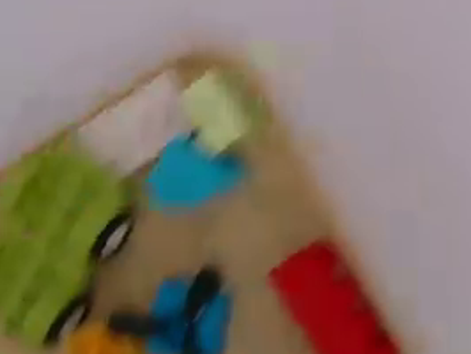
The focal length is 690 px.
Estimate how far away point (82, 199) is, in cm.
31.9
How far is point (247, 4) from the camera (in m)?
0.34
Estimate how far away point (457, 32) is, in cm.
31.1
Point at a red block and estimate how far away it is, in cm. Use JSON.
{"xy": [321, 294], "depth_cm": 28.8}
